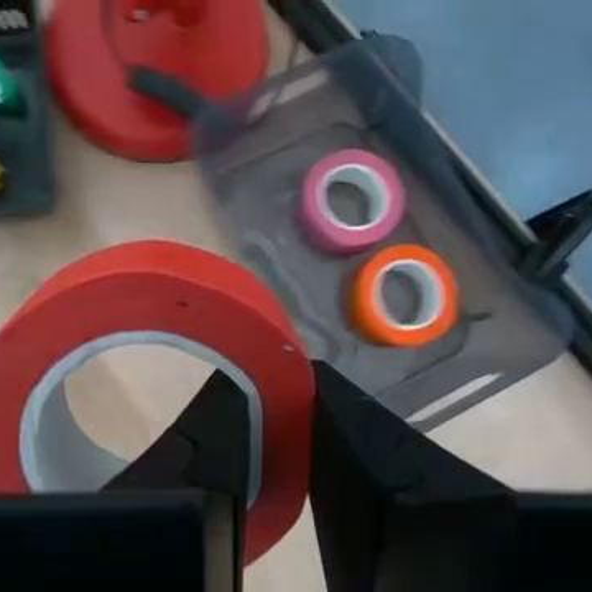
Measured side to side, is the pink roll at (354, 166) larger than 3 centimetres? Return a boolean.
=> true
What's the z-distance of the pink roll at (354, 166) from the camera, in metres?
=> 0.333 metres from the camera.
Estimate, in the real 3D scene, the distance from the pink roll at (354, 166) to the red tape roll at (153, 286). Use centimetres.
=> It's about 27.7 centimetres.
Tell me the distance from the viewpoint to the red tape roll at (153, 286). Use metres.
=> Roughly 0.083 metres.
